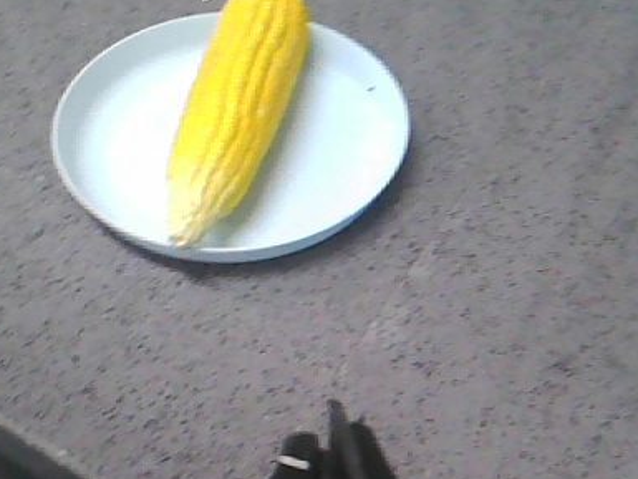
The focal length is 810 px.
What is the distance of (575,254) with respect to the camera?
40.5cm

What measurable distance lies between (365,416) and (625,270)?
0.506 ft

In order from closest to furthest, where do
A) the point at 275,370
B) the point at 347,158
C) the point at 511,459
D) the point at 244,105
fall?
the point at 511,459 → the point at 275,370 → the point at 244,105 → the point at 347,158

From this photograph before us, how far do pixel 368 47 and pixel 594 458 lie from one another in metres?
0.287

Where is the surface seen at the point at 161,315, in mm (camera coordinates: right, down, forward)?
(-72, 35, 372)

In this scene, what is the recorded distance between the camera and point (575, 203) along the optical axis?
1.405 feet

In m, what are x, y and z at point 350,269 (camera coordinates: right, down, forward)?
(0.015, 0.014, 0.393)

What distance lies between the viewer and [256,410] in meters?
0.341

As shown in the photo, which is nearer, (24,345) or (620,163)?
(24,345)

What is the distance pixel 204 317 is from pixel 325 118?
0.147m

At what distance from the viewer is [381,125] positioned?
448mm

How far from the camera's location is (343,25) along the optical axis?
52.6cm

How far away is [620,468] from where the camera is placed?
13.00 inches

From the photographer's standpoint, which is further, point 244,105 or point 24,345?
point 244,105

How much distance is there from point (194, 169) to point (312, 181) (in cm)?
7.5

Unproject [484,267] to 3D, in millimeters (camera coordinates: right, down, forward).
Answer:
(81, 14, 397)

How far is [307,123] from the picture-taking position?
1.504 ft

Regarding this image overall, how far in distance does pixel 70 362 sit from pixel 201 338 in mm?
57

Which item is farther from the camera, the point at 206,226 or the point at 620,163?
the point at 620,163

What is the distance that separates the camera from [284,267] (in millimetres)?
392

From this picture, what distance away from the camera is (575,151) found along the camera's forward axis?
455 millimetres

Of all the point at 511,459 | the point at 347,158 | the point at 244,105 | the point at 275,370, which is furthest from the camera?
the point at 347,158

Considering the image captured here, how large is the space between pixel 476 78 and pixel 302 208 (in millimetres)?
154
